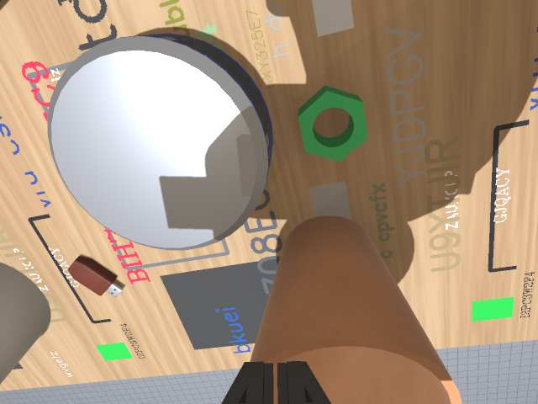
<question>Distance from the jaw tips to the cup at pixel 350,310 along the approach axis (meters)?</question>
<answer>About 0.024 meters.</answer>
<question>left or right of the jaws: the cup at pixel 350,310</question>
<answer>Hmm, right.</answer>
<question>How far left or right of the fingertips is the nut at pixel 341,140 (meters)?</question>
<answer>0.029 meters right, roughly.</answer>
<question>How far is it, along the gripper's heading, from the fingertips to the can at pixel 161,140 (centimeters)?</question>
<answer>6.3 centimeters in the pointing direction.</answer>
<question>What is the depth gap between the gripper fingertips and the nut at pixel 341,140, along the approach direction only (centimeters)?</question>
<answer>Around 8.5 centimeters to go.</answer>
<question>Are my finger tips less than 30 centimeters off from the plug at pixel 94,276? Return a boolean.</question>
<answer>True</answer>
